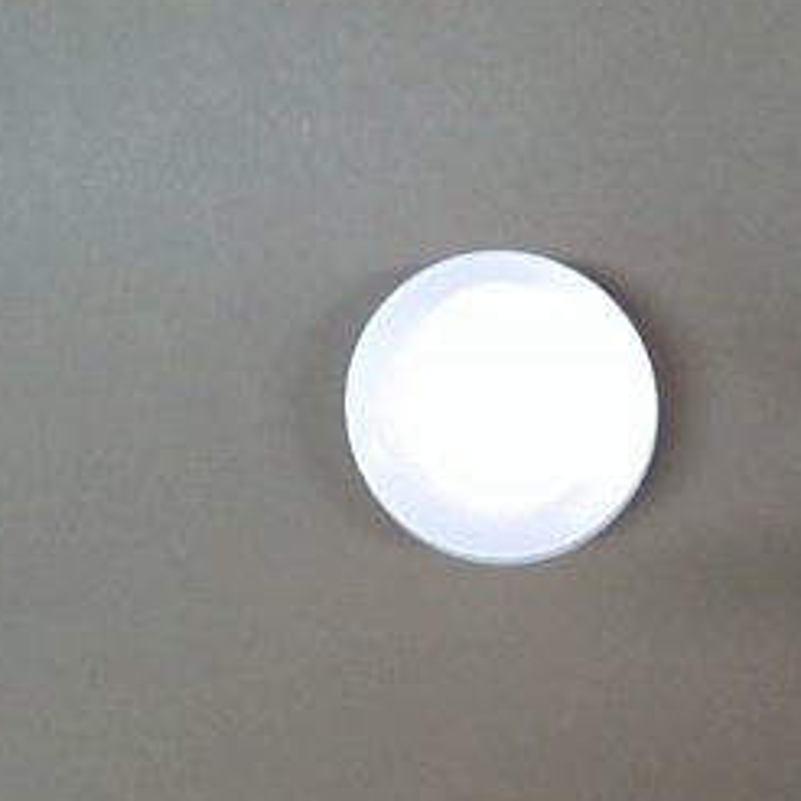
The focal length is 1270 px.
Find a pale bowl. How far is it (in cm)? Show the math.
Location: (503, 408)
Edges: (343, 408), (659, 408)
Apparent size = 659 - 343 = 316 px
Physical size ~ 12.7 cm
Distance = focal length * physical size / apparent size = 1270 * 12.7 / 316 = 51.0 cm
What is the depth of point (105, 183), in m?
0.509
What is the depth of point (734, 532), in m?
0.532
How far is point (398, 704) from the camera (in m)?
0.549
